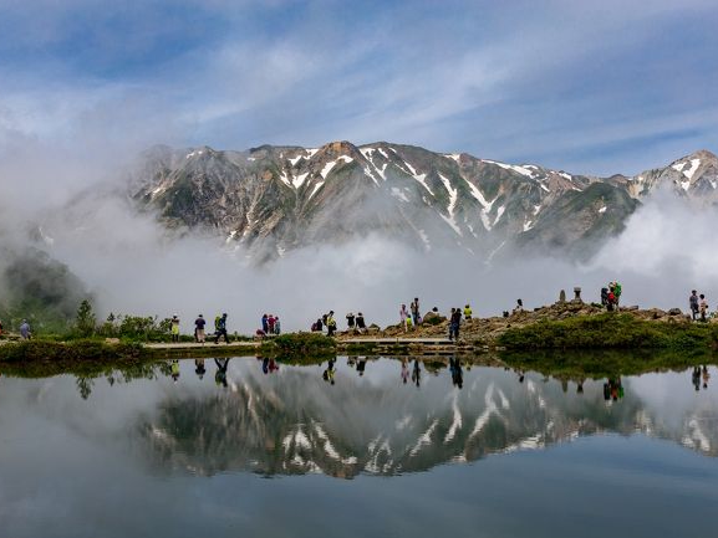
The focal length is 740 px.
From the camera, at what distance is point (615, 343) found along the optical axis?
59.5m

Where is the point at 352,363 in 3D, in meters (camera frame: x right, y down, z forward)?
(-0.44, 6.70, 52.40)

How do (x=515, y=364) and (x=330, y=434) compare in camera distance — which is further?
(x=515, y=364)

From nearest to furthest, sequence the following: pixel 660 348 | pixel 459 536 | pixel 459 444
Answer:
pixel 459 536 < pixel 459 444 < pixel 660 348

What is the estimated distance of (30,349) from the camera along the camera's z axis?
57.3m

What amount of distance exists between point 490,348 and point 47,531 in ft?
160

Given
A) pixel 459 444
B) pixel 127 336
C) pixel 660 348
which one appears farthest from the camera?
pixel 127 336

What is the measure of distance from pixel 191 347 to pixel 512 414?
3969 cm

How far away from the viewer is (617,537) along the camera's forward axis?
14.5m

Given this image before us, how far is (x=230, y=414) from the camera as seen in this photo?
28930 mm

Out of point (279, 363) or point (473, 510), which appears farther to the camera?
point (279, 363)

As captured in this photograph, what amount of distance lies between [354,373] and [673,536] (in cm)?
3097

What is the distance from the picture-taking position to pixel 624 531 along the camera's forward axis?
14894 millimetres

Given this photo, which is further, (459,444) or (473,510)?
(459,444)

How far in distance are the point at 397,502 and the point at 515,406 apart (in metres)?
13.4

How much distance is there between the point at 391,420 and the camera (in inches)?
1085

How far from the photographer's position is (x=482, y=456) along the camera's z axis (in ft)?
69.8

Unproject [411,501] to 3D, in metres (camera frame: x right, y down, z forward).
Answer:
(1.20, 5.37, 17.09)

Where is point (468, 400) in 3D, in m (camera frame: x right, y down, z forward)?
(4.64, 5.60, 31.44)

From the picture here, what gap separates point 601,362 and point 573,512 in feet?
109

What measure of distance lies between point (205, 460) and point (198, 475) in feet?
5.14

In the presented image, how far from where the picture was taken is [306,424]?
1048 inches

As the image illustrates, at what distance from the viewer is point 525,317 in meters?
71.0
